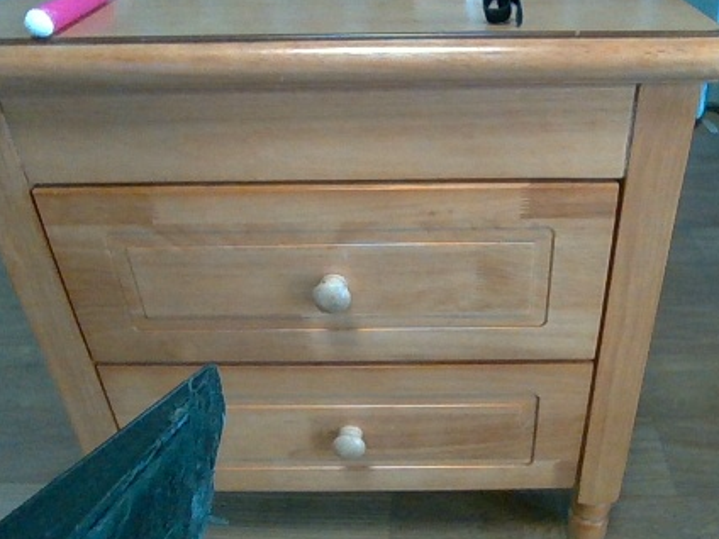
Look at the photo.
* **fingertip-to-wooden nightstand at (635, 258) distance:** 0.373 m.
